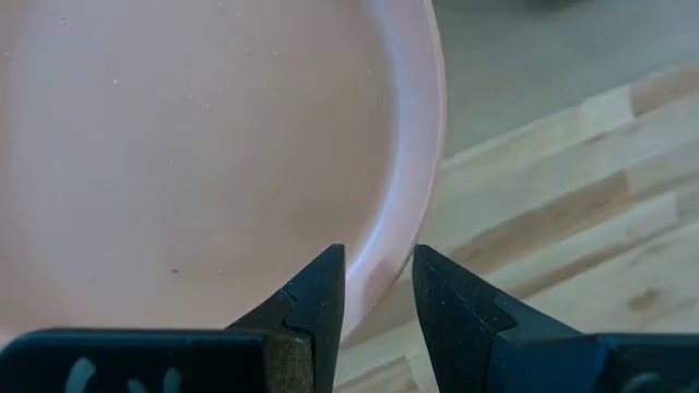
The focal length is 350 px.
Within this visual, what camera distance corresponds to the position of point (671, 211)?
367mm

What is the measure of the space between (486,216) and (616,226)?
0.484ft

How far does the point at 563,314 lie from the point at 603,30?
12.20 inches

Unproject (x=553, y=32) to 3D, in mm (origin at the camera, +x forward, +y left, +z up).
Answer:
(155, -89, 74)

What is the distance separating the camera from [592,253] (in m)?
0.36

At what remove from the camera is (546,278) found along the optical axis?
35.8cm

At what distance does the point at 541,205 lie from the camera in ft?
1.12

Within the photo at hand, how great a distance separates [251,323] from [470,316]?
0.04m

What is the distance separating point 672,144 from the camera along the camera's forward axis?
35.1cm

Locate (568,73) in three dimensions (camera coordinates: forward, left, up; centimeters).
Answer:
(16.0, -9.9, 5.8)

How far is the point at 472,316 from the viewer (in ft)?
0.22

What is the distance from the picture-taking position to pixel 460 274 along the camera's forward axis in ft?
0.27

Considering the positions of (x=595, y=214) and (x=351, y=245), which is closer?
(x=351, y=245)

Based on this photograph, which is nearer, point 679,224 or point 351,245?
point 351,245

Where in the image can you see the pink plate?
(197, 141)

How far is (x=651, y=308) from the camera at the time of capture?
38.8 cm

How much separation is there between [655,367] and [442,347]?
0.161ft

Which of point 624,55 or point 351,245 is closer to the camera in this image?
point 351,245
